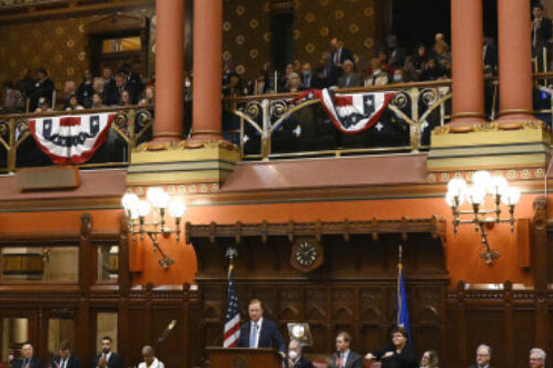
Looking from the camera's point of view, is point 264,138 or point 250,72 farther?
point 250,72

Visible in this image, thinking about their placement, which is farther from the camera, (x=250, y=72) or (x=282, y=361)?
(x=250, y=72)

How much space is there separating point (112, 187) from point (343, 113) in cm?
412

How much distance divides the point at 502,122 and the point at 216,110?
4690mm

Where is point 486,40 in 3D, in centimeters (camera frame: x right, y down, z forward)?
(351, -238, 1572)

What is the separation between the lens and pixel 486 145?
43.4 ft

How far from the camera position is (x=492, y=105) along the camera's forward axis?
1448 centimetres

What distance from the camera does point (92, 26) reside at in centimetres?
2272

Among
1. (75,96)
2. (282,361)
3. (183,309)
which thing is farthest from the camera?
(75,96)

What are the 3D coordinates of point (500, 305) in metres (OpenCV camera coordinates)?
(3.06, 1.66, 12.68)

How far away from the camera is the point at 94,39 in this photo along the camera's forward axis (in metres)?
22.9

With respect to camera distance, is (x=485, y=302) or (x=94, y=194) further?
(x=94, y=194)

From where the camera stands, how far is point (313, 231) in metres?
13.5

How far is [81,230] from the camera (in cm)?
1566

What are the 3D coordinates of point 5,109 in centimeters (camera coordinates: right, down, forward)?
(-549, -149, 1969)

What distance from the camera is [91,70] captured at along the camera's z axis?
74.8 ft

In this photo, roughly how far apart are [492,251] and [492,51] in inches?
172

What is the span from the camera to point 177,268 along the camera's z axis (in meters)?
14.9

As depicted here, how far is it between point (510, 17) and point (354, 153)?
3.07m

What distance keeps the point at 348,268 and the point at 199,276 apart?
234 cm

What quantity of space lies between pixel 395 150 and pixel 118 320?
5.14 metres

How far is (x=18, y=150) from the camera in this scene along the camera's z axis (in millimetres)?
17472

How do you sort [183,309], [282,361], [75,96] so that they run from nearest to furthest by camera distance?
[282,361] < [183,309] < [75,96]
